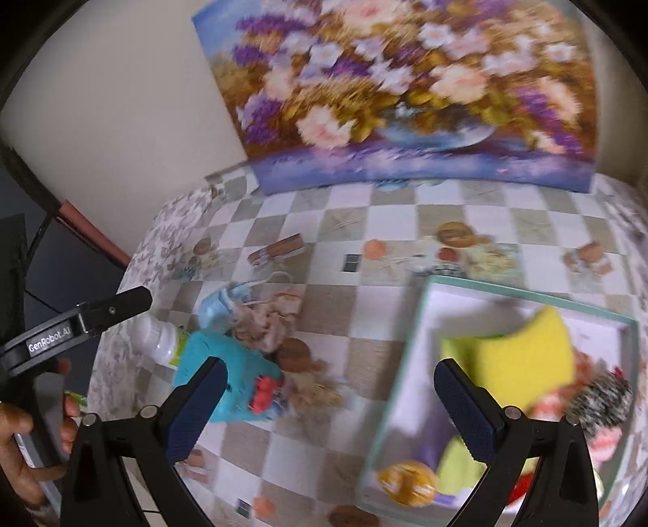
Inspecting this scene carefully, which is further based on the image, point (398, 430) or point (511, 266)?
point (511, 266)

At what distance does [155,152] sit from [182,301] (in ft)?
1.533

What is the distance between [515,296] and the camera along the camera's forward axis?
0.647 ft

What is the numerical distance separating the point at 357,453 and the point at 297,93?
1.485 feet

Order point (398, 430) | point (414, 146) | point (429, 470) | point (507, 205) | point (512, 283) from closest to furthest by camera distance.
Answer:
point (429, 470)
point (398, 430)
point (512, 283)
point (507, 205)
point (414, 146)

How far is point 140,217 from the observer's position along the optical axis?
2.606 feet

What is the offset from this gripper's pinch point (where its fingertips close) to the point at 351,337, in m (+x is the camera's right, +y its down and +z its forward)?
(0.024, 0.019, 0.134)

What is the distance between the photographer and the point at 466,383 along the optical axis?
80 mm

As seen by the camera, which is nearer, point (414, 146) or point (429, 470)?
point (429, 470)

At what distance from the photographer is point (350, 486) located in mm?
187

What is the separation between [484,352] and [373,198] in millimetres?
265

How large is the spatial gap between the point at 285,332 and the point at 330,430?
126 mm

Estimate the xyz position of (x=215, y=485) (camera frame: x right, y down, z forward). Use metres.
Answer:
(-0.146, 0.260, 0.219)

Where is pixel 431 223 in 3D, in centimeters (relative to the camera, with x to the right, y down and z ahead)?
(13.1, -7.8, 29.2)

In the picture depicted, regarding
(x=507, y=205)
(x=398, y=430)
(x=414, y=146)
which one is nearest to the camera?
(x=398, y=430)

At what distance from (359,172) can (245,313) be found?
0.867ft

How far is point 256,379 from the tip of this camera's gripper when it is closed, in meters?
0.130

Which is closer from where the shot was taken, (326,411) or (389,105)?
(326,411)

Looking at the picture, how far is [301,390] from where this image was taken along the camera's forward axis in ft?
0.833

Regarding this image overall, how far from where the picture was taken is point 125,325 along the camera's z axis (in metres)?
0.440

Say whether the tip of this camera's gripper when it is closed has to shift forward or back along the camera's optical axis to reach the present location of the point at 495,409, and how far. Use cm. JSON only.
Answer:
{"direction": "back", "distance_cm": 6.6}

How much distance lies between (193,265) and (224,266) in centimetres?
9.2

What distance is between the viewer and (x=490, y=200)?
0.900 ft

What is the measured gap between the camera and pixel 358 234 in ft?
1.053

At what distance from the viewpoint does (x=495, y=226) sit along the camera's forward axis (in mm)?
256

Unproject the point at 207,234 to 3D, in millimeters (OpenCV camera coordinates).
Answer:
(-244, -103, 452)

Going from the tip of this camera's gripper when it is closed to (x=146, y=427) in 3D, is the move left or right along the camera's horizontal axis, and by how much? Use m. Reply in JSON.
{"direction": "left", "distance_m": 0.059}
